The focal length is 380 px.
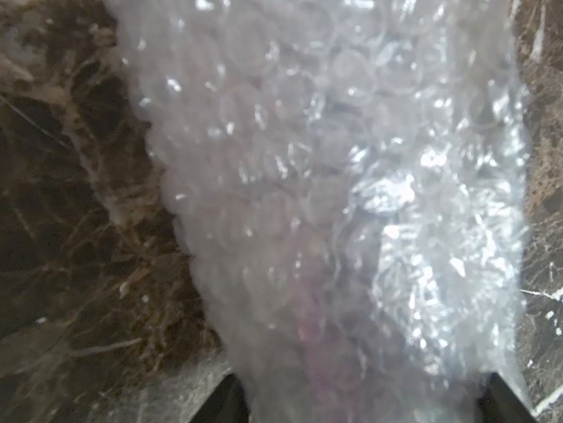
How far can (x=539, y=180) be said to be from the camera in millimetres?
149

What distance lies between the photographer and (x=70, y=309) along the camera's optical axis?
0.123m

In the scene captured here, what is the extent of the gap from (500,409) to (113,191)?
0.368 feet

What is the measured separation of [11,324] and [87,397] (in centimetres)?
2.8

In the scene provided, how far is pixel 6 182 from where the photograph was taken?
0.381 ft

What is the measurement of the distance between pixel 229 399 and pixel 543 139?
155 mm

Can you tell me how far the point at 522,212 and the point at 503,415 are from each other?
4.09 inches

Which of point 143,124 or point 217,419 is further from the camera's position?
point 143,124

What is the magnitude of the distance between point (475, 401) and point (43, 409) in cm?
11.6

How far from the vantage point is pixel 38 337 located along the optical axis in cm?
12.2

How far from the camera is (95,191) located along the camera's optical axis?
0.393 ft

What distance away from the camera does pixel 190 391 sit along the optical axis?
132mm

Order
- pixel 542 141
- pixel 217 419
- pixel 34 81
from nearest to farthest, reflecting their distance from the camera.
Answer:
1. pixel 217 419
2. pixel 34 81
3. pixel 542 141

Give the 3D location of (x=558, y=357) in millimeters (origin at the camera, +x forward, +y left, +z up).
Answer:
(163, -132, -66)

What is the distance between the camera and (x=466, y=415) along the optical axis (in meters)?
0.083

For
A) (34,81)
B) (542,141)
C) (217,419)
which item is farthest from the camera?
(542,141)

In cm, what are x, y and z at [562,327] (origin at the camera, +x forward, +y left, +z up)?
(16.1, -13.4, -5.2)

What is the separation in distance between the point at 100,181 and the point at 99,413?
6.3 centimetres

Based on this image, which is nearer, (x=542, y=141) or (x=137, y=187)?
(x=137, y=187)

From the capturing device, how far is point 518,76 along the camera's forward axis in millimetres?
141

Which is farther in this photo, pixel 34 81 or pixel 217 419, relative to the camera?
pixel 34 81

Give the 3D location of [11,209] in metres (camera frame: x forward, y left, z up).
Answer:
(0.117, 0.069, 0.001)

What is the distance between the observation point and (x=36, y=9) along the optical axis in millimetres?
112
